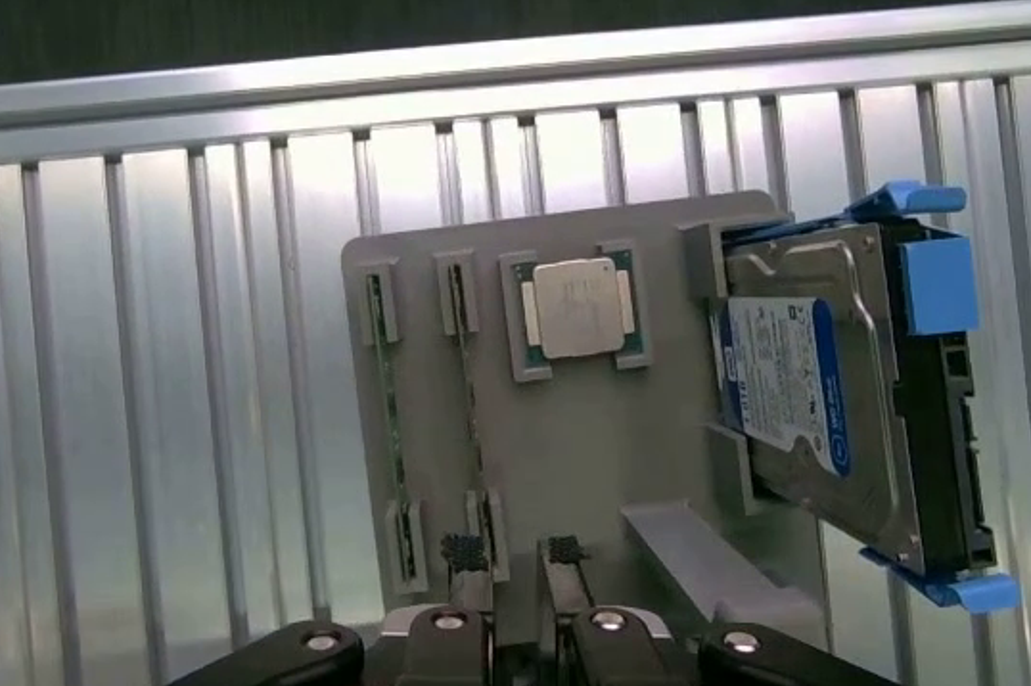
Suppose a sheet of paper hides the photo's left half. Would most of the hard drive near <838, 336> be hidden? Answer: No
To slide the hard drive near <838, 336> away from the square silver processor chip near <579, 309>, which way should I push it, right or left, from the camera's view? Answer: Right
